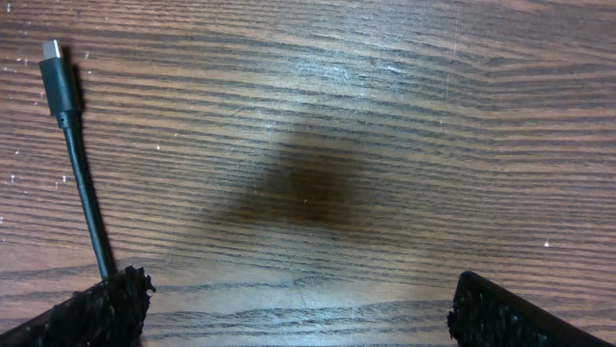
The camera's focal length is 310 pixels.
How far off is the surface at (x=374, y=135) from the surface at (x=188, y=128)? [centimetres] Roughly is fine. 7 centimetres
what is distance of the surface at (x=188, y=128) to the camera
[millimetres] 125 millimetres
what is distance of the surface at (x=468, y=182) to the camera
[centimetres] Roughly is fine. 12 centimetres
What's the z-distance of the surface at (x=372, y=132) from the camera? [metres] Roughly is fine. 0.12 metres
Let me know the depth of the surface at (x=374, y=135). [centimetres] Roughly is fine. 12 centimetres
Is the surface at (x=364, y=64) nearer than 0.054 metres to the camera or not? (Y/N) N
